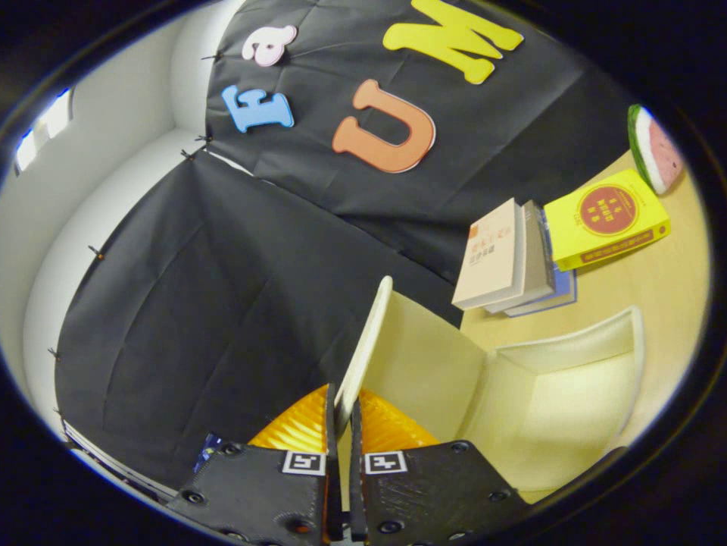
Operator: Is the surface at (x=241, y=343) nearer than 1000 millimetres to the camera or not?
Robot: Yes.
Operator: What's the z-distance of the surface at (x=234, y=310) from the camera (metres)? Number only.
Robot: 0.814
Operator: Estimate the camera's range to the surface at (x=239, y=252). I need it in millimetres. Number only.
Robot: 904
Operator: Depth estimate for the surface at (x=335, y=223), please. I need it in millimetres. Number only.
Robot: 992
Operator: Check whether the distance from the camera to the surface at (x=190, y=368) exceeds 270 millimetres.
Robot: Yes.
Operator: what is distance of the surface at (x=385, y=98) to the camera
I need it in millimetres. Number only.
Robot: 547
